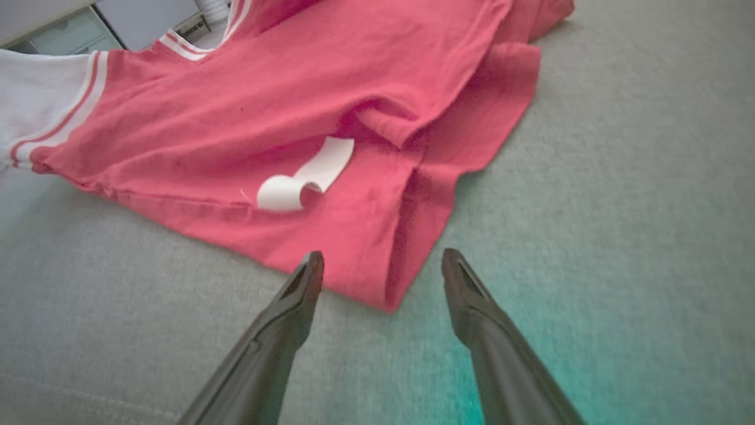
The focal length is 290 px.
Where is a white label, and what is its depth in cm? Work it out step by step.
Position in the image: (307, 176)
Edges: (262, 209), (353, 145)
Apparent size = √((353 − 262)² + (209 − 145)²) = 111 px
Actual size ≈ 5.6 cm
Depth = focal length × actual size / apparent size = 290 × 5.6 / 111 = 14.6 cm
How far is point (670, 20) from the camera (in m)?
0.180
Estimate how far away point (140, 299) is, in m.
0.148
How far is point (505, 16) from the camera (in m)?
0.163
